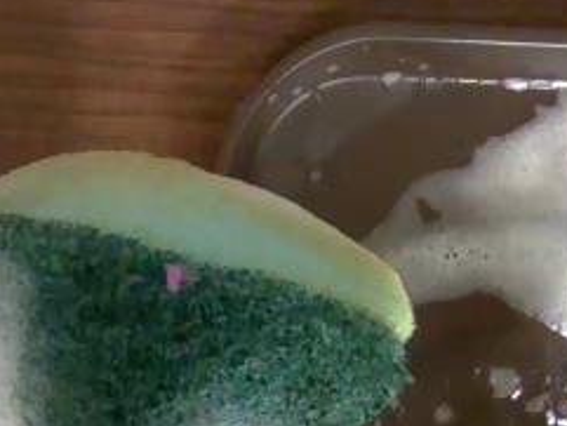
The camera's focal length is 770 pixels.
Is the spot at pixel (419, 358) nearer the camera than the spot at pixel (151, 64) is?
No

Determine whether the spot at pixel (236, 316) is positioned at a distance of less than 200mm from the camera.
Yes

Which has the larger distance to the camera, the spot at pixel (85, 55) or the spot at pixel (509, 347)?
The spot at pixel (509, 347)

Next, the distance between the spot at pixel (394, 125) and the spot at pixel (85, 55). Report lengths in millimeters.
95mm

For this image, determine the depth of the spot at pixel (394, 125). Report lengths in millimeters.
242mm

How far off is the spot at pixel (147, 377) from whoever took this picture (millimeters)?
73mm

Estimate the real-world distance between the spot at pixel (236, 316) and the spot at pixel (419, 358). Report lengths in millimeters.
194mm

